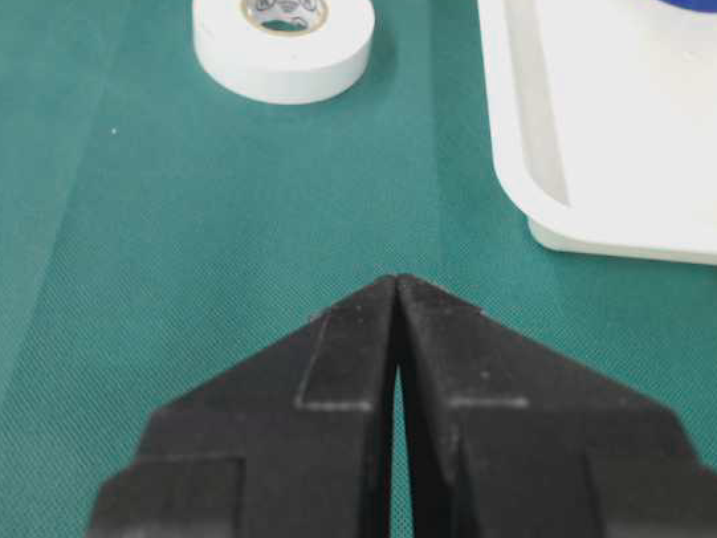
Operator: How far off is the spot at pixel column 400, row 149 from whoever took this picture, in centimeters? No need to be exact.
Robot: The camera is 34 centimeters from the spot at pixel column 400, row 149.
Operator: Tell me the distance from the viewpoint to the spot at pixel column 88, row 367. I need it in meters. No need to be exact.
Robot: The spot at pixel column 88, row 367 sits about 0.27 meters away.
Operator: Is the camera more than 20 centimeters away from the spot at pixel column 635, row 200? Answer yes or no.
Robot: Yes.
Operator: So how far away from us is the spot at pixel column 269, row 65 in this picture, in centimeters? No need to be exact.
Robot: It's about 33 centimeters away.
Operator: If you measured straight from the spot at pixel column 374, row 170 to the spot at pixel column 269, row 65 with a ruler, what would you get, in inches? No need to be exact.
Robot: Roughly 2 inches in a straight line.
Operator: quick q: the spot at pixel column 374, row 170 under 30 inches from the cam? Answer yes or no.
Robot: Yes.
